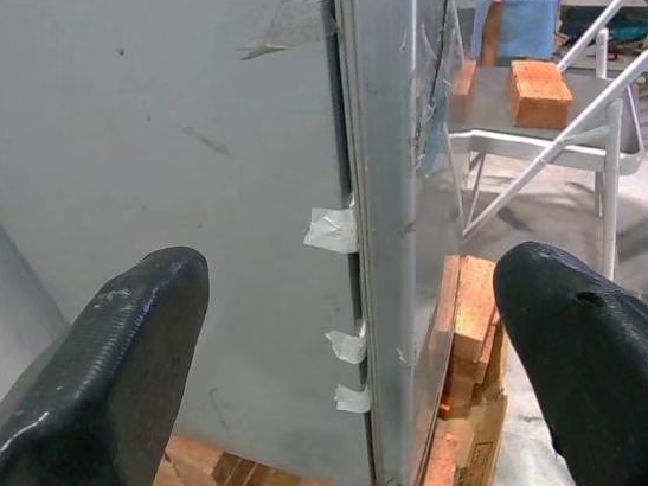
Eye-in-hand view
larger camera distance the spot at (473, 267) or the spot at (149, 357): the spot at (473, 267)
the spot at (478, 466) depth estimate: 31.4 inches
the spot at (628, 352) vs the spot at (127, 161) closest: the spot at (628, 352)
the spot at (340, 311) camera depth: 15.1 inches
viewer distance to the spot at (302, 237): 13.7 inches
